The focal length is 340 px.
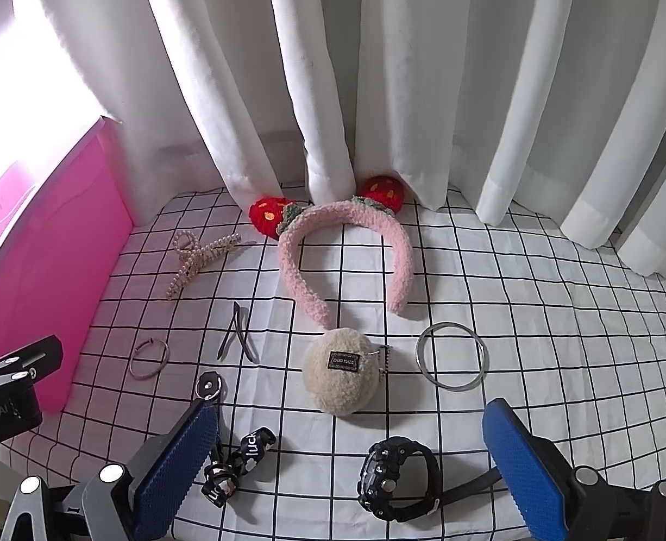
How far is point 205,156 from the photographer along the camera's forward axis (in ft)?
1.47

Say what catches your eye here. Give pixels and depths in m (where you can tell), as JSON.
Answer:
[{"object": "checked cloth", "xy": [539, 295], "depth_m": 0.345}, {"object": "thin bangle", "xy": [149, 359]}, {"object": "black strap charm", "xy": [234, 464], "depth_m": 0.240}, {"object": "pink strawberry headband", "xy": [403, 259], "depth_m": 0.354}, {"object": "dark hair clip", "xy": [240, 331], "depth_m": 0.335}, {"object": "cream plush clip", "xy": [343, 377], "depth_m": 0.260}]

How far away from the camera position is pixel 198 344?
0.33 m

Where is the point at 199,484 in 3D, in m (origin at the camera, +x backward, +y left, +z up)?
(-0.238, 0.125, -0.186)

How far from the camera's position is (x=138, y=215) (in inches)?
17.40

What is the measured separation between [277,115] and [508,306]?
0.36m

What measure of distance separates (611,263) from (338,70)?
45.7 centimetres

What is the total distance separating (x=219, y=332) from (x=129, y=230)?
0.26 metres

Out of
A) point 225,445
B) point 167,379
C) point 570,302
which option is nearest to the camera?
point 225,445

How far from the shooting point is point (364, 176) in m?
0.42

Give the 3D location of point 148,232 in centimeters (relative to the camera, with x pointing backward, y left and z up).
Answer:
(-44.7, 27.6, 6.5)

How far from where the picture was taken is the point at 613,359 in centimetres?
28.5

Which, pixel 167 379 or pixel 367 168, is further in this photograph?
pixel 367 168

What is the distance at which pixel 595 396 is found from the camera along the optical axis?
0.860ft

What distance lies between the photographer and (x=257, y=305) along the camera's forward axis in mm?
354

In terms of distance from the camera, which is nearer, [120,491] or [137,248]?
[120,491]

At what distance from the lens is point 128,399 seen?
0.29 m

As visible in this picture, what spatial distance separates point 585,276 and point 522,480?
41.7 centimetres
